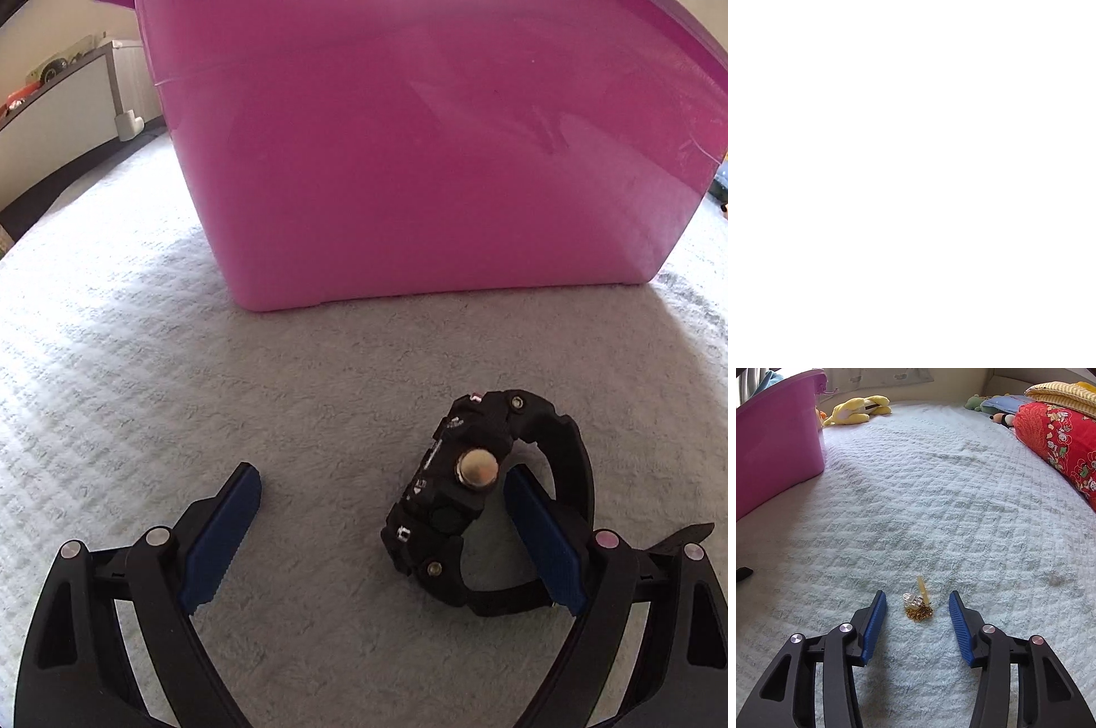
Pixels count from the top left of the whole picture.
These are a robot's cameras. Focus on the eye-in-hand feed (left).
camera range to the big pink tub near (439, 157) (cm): 10.9
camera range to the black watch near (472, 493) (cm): 7.2
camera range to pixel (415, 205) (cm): 12.6
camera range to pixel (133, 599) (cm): 4.7
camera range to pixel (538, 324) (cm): 16.1
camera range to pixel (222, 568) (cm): 7.7
